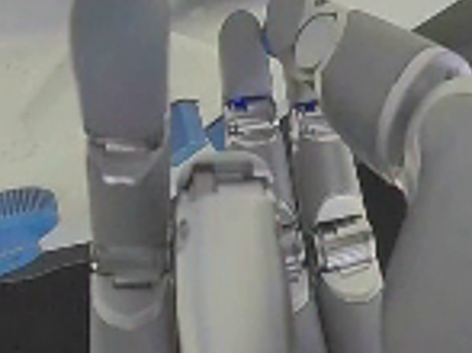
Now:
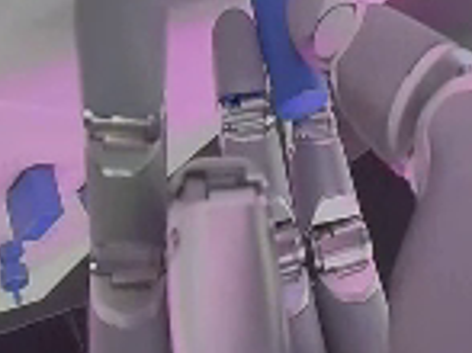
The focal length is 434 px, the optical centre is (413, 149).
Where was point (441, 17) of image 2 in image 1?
out of view
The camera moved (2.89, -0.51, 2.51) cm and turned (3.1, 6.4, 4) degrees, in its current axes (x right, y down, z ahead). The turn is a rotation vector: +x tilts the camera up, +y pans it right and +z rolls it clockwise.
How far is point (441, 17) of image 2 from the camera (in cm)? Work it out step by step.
In image 1: out of view, so can't triangulate
Estimated depth ≈ 32.7 cm
